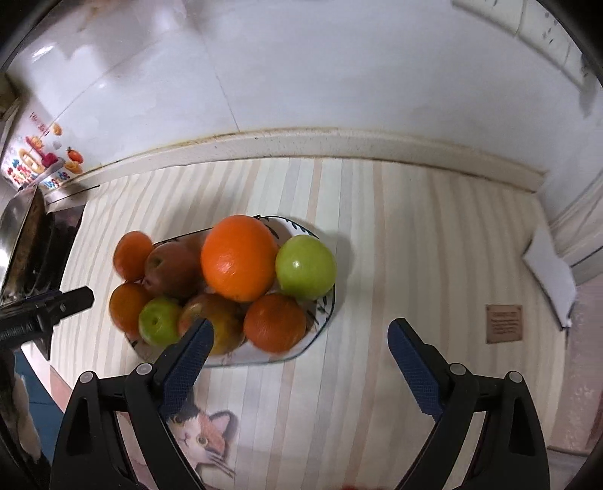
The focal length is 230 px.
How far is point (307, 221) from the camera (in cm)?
28.3
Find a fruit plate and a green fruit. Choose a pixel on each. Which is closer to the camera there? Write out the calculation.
Fruit plate: at (319, 312), depth ~ 21.9 cm
Green fruit: at (306, 267), depth ~ 18.6 cm
Compare the depths: 18.6 < 21.9
Answer: green fruit
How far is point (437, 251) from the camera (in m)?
0.247
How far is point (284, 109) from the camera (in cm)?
26.4
